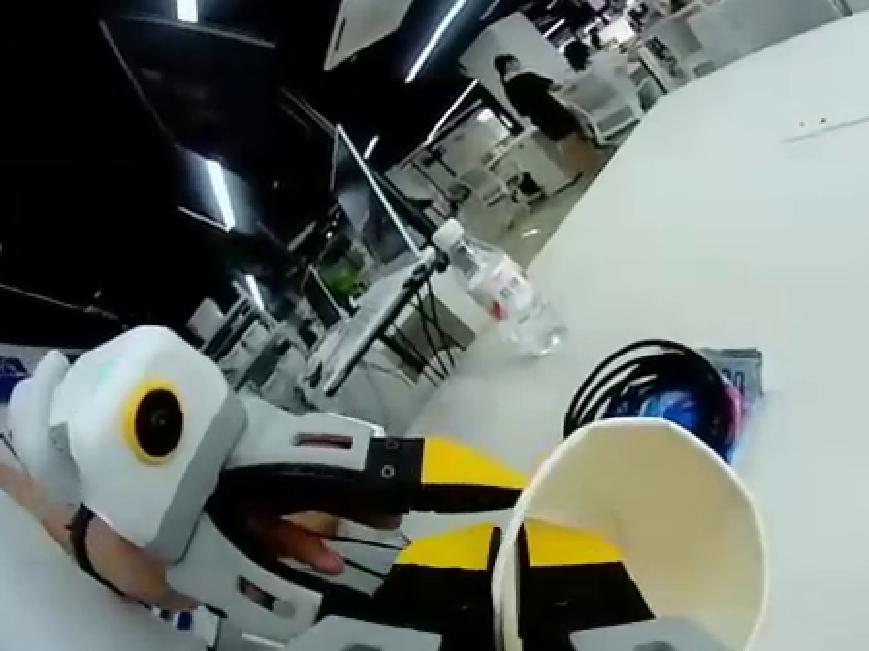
Which one is farther, camera-wise: the bottle or the paper cup?
Answer: bottle
How wide should I open the fingers to get around the bottle, in centimetres? A rough figure will do. Just the number.
Answer: 5
The bottle: how long, in centimetres? A rough figure will do. Just the number.
Answer: 17
Taking depth into account, what's the distance between the bottle at 497,281 and the paper cup at 635,481, in centimetres? A rough figure will do. Just the number.
Answer: 31
